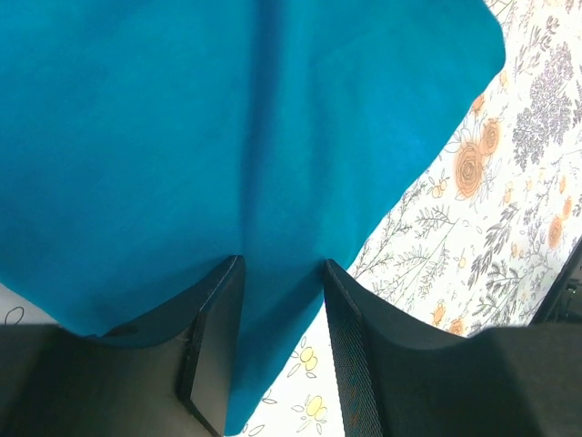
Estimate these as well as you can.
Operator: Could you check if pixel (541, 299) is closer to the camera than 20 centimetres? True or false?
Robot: False.
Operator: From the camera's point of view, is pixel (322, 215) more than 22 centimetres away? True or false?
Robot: False.
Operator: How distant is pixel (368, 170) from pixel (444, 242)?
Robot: 14.6 centimetres.
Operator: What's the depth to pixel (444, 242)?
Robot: 27.8 centimetres.
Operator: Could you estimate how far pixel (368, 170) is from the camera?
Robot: 16.7 centimetres.
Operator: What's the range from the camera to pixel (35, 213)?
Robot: 11.2 centimetres.
